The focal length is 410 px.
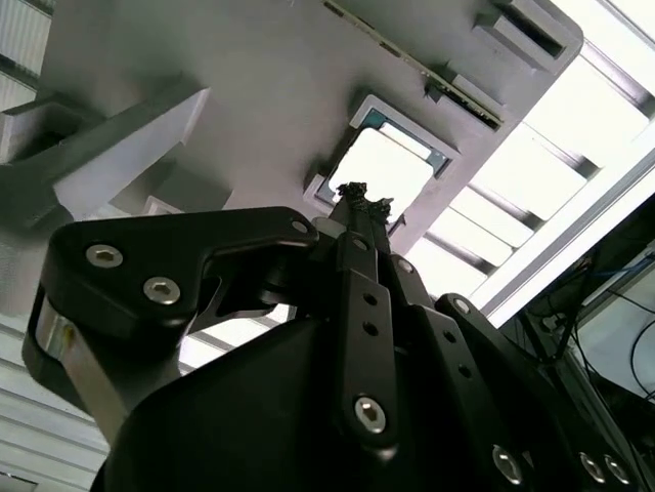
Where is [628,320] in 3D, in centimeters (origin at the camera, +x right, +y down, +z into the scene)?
(87.7, 22.0, 116.1)

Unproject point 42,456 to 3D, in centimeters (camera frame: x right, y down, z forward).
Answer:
(-27.9, 20.9, 39.6)

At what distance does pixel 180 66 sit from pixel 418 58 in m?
0.12

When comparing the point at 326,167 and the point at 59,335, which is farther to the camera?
the point at 326,167

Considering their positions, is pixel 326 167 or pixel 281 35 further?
pixel 326 167

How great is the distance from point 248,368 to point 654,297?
1.40 meters

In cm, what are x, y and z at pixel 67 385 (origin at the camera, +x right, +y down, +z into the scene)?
(-5.2, 2.8, 8.1)

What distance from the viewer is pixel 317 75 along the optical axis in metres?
0.20

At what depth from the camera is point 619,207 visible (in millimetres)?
235

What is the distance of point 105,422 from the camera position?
6.6 cm

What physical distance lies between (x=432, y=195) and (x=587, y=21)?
0.11 m

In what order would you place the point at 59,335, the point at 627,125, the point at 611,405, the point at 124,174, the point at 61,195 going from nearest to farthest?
the point at 59,335 → the point at 61,195 → the point at 124,174 → the point at 627,125 → the point at 611,405

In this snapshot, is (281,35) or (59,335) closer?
(59,335)

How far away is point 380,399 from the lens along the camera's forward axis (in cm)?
6.7

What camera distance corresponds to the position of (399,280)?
0.12m

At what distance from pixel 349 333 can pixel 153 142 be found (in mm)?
129

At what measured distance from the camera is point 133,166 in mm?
155

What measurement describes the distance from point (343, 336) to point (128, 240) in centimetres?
4.7

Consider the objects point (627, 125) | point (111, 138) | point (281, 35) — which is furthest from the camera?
point (627, 125)

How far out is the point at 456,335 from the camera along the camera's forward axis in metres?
0.10

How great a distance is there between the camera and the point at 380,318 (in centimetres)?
8.8

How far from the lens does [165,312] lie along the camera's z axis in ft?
0.23

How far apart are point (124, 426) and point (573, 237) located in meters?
0.27
